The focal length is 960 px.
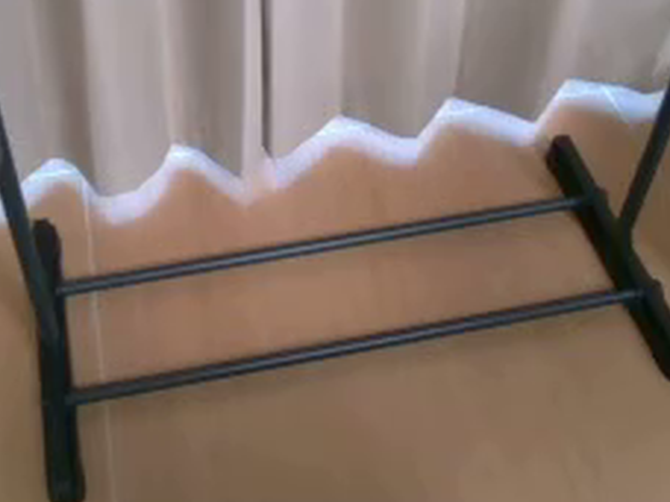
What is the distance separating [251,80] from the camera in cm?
123.2

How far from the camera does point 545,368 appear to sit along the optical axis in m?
1.225

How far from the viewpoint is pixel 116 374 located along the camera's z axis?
1.190 m

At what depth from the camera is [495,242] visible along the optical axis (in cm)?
135.0

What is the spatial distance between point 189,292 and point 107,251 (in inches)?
5.42

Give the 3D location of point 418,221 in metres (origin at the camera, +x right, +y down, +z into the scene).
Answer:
(0.111, -0.044, 1.347)

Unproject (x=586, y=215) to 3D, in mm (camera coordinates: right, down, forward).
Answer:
(344, -53, 1367)

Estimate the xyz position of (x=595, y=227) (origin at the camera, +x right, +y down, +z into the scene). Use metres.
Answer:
(0.352, -0.036, 1.353)

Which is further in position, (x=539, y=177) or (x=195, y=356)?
(x=539, y=177)

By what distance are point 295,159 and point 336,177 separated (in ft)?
0.218

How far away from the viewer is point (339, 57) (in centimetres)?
133.9

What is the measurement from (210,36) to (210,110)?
0.127 meters

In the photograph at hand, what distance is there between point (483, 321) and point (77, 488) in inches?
20.83

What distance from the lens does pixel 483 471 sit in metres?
1.133

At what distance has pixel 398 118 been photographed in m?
1.396

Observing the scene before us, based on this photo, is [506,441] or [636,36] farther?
[636,36]

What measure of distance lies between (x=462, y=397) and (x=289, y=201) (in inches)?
15.05

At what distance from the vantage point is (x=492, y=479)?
1126mm

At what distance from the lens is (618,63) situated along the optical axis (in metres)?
1.483

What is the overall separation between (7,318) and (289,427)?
0.394 metres
